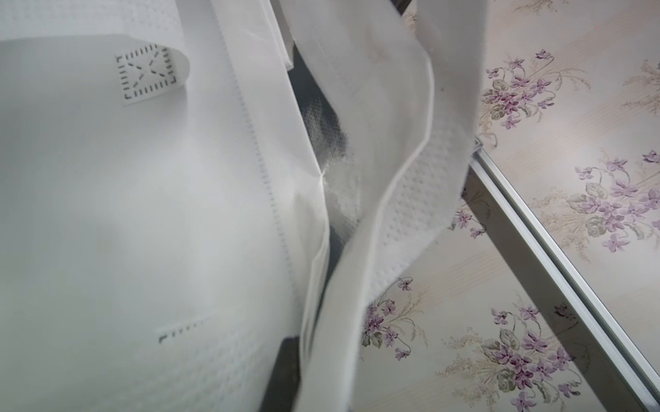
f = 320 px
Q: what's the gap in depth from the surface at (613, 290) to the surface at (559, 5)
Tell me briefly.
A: 10.6 cm behind.
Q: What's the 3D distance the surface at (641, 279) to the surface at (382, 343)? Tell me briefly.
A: Close to 34.5 cm.
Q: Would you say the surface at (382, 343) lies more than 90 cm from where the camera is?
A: no
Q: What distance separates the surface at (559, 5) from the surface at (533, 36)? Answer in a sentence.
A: It comes to 6.6 cm.
